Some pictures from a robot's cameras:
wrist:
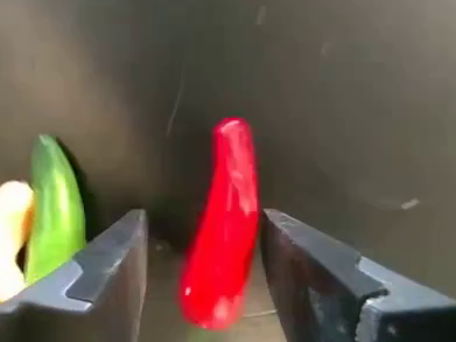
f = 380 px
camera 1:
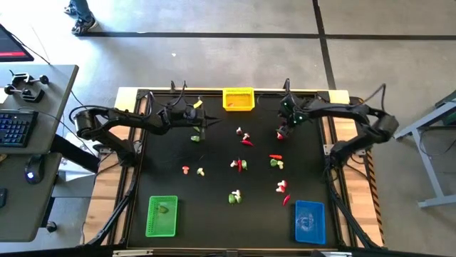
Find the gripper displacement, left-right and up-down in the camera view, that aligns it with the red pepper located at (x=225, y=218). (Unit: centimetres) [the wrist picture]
0.3 cm right and 0.5 cm up

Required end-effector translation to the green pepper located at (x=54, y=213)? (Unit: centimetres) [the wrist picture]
4.5 cm left, 0.5 cm up and 0.2 cm back

